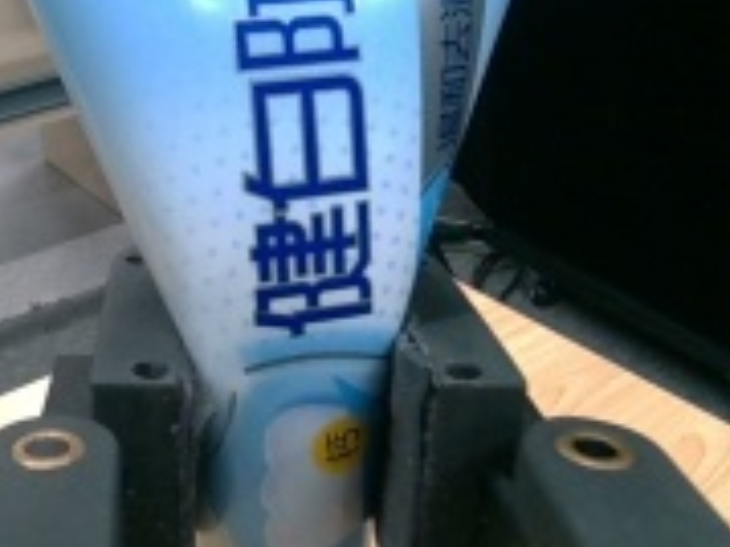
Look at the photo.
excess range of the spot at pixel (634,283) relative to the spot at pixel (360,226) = 1.48 m
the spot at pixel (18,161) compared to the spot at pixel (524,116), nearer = the spot at pixel (524,116)
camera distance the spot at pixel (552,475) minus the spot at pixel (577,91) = -1.41 m
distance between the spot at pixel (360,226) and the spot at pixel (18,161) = 2.31 m
